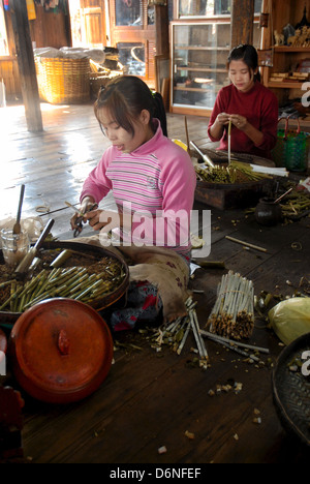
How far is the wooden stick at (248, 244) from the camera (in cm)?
305.1
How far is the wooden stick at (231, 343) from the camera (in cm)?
200.4
